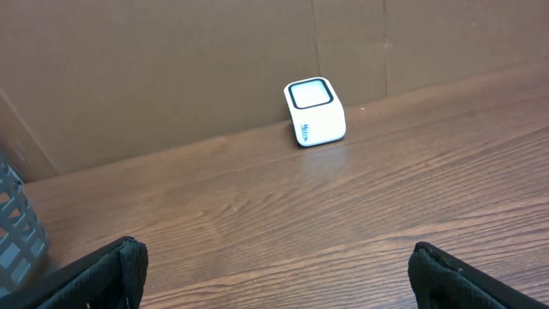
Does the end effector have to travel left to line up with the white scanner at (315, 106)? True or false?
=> false
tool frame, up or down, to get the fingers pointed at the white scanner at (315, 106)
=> It's down.
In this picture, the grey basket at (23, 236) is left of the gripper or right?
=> Going by the photo, left.
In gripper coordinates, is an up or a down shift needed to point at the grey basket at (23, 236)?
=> It's down.
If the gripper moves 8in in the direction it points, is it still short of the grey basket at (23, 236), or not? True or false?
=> false
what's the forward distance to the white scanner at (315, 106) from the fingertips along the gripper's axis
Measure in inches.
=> Approximately 15.9in.
